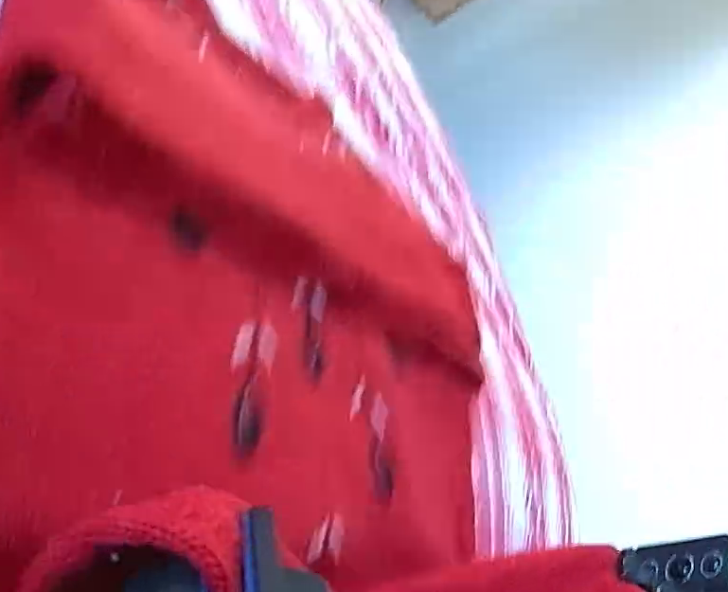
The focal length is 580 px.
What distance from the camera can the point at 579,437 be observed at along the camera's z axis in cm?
155.9

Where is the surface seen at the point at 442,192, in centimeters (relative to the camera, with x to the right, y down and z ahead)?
(11.8, -15.1, 83.9)

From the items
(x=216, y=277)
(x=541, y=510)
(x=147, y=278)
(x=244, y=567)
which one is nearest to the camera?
(x=244, y=567)

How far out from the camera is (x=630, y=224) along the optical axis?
1.729 m

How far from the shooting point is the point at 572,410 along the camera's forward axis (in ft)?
5.263

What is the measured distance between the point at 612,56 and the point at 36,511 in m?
2.396

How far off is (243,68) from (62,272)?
0.257m

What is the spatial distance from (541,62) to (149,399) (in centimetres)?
238.0

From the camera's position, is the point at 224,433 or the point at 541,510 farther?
the point at 541,510

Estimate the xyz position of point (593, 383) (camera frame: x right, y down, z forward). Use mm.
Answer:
(685, 229, 1604)

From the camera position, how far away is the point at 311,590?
0.286 ft

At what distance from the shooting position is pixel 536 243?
6.220 ft

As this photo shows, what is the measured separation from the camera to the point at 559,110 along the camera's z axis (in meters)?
2.055

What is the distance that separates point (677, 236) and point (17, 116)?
184.2 centimetres

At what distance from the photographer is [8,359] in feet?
0.414

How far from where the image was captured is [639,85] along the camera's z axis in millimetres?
1894

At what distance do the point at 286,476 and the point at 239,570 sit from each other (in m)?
0.124

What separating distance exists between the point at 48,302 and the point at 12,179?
0.041m

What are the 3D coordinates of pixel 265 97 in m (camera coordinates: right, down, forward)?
(-0.061, -0.135, 0.373)

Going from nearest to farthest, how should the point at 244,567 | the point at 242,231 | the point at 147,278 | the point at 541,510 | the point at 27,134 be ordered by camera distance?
1. the point at 244,567
2. the point at 27,134
3. the point at 147,278
4. the point at 242,231
5. the point at 541,510

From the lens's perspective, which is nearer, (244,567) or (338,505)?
(244,567)

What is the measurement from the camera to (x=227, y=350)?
21.1cm

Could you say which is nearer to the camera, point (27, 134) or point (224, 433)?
point (27, 134)
